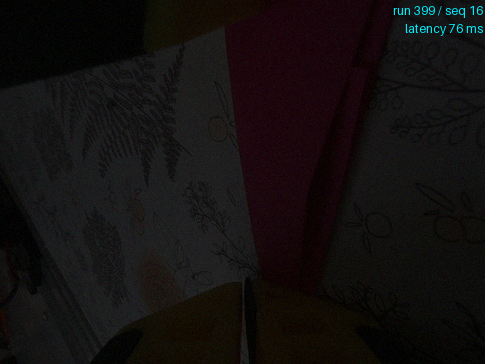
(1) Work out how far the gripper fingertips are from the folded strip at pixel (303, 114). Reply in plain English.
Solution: Measured at the fingertips, my distance to the folded strip at pixel (303, 114) is 5.9 cm.
